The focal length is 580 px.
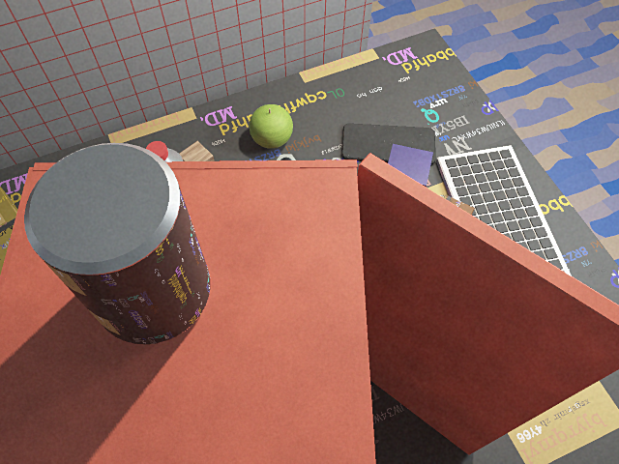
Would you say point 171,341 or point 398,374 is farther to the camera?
point 398,374

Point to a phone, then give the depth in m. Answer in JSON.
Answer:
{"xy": [383, 140], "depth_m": 0.988}

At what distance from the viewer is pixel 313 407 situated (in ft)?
1.095

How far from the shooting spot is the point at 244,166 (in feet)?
1.361

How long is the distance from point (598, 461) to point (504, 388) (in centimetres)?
33.0

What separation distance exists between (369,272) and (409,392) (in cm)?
25.6

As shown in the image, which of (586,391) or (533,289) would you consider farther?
(586,391)

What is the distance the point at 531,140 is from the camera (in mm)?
1791

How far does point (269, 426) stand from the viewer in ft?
1.077

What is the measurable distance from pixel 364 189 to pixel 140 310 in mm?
202

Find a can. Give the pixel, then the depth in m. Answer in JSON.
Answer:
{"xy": [121, 241], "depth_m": 0.261}

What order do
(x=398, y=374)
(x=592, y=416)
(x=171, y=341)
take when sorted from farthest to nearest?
(x=592, y=416), (x=398, y=374), (x=171, y=341)

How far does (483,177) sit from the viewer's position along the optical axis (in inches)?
37.06

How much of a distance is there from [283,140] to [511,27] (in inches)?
56.17

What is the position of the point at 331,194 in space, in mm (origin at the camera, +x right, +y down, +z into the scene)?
(15, -26, 404)

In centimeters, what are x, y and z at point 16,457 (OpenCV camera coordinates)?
(-16.3, 12.6, 31.9)

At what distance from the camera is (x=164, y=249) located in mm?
272

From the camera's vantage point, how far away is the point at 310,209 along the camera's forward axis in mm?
398

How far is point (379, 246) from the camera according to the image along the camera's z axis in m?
0.489
